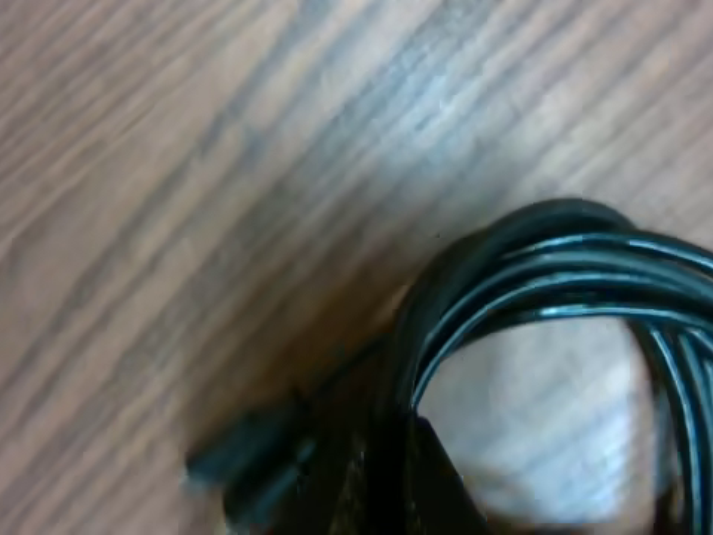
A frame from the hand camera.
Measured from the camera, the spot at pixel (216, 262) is 12.6cm away.
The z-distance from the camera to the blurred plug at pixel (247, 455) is 12.8cm.
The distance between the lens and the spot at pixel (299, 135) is 12.0cm.
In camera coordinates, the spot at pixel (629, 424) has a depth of 11.7cm.
